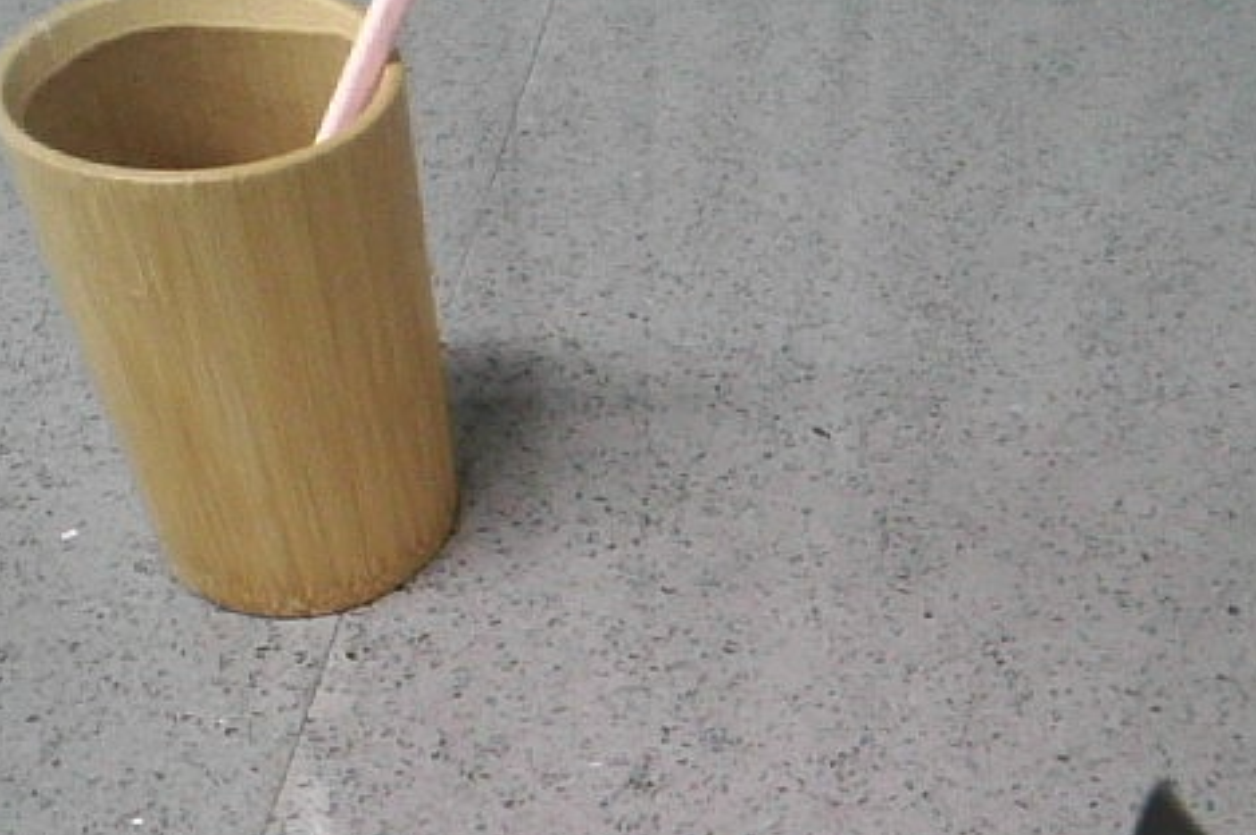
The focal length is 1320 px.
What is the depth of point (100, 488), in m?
0.38
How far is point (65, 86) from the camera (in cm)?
29.1
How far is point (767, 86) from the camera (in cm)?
53.3
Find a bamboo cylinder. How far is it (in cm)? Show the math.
Location: (237, 263)
Edge pixels: (87, 355), (422, 220)
Span in the image = √((422 - 87)² + (355 - 220)²) = 361 px
Physical span ≈ 7.8 cm
Distance = focal length · physical span / span in the image = 1320 · 7.8 / 361 = 28.5 cm
